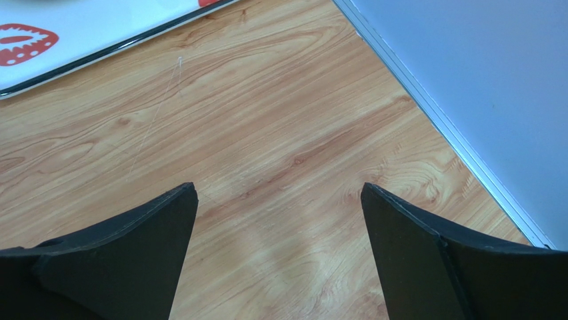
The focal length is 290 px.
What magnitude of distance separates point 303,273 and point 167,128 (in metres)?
0.172

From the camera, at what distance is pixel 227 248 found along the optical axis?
23.1cm

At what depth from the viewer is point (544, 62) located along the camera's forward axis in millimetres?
234

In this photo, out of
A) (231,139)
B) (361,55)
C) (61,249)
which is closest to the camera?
(61,249)

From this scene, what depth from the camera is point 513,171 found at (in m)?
0.286

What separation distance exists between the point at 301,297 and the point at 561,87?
27.1cm

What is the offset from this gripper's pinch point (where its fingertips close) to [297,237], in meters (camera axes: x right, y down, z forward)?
(0.014, 0.049, 0.092)

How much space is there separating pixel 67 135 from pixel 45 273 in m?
0.237

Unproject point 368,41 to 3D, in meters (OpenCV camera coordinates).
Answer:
(0.100, -0.134, 0.328)

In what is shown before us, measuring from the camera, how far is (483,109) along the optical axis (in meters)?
0.287

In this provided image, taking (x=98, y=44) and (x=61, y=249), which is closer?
(x=61, y=249)

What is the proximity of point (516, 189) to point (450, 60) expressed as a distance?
147mm

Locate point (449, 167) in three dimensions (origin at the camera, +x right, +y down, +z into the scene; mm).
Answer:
(167, 10, 282)

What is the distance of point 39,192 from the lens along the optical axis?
0.741 feet

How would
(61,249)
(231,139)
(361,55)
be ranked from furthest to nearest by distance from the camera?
1. (361,55)
2. (231,139)
3. (61,249)

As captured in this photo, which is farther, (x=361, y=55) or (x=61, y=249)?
(x=361, y=55)

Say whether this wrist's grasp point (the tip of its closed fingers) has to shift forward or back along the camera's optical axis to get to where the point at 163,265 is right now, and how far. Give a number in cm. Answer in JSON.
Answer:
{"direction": "back", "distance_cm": 4.2}

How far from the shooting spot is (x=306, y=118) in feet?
0.916

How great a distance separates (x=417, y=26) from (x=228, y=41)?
20.4 cm

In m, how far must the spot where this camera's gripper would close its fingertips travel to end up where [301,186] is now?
0.109

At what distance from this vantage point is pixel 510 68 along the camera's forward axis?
0.837 ft

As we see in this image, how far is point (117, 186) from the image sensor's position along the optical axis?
0.772 feet

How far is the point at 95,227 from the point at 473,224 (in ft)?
0.982

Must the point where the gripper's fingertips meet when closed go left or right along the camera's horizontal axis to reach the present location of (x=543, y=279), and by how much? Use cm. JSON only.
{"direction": "right", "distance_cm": 4.6}

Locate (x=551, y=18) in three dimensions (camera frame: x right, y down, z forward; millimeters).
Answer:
(208, -107, 220)

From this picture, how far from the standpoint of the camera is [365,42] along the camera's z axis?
0.321 metres

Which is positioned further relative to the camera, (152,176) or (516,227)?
(516,227)
